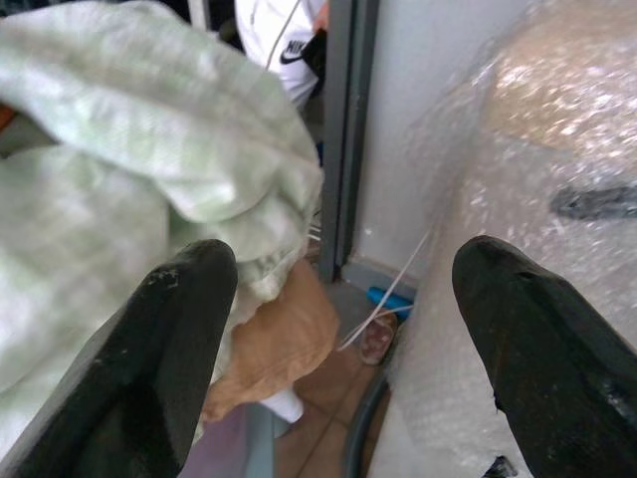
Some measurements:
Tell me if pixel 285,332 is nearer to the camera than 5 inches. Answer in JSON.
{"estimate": false}
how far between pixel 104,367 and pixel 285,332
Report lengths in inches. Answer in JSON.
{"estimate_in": 9.2}
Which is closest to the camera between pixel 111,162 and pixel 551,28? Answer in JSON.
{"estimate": "pixel 111,162"}
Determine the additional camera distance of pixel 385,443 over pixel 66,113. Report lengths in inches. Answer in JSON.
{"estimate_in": 15.2}
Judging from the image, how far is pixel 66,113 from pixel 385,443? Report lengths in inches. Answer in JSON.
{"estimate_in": 21.2}
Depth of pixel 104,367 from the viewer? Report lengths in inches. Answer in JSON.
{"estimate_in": 2.3}
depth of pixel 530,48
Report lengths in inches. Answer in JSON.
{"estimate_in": 8.4}
